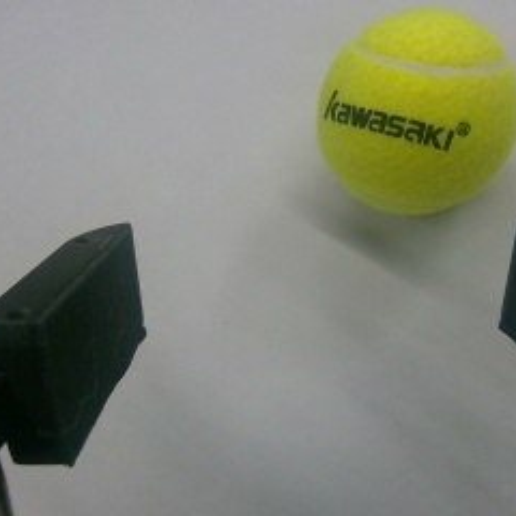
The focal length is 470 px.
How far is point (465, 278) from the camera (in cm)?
16.6
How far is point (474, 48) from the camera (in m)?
0.131
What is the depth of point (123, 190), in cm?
21.8
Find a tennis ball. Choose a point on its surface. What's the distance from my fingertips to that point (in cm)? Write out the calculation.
Where the fingertips would meet: at (326, 293), depth ≈ 11.2 cm
Tennis ball: at (420, 106), depth ≈ 12.9 cm
Ahead = object depth − fingertip depth = 12.9 − 11.2 = 1.7 cm
Right of the fingertips ≈ 2.8 cm
Down from the fingertips ≈ -5.1 cm
Distance = √(ahead² + right² + down²) = √(1.7² + 2.8² + (-5.1)²) = 6.1 cm
